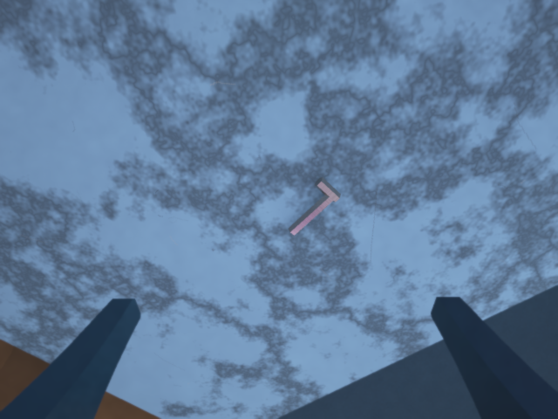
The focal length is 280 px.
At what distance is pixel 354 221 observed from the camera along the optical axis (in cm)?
23.0

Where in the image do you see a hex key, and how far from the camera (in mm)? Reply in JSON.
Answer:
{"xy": [317, 206], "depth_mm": 215}

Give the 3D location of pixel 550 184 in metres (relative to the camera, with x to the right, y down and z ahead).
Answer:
(0.209, -0.019, 0.216)

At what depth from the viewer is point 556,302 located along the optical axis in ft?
4.595

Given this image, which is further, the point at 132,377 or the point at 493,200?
the point at 132,377

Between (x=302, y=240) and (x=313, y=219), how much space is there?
0.022 meters

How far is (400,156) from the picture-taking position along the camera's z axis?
204 mm

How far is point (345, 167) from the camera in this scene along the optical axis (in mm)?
208

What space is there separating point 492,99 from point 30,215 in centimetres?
35.2

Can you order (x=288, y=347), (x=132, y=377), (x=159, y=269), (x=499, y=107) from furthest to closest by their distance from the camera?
(x=132, y=377) > (x=288, y=347) > (x=159, y=269) > (x=499, y=107)

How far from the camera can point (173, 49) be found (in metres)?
0.172

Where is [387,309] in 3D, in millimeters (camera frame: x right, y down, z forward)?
(107, 99, 277)

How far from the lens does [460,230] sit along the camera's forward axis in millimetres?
234

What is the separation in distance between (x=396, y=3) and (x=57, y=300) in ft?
1.195

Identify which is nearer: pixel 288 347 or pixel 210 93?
pixel 210 93

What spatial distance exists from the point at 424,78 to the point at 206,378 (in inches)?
14.38

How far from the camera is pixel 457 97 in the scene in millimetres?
186

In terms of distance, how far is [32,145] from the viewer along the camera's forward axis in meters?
0.199
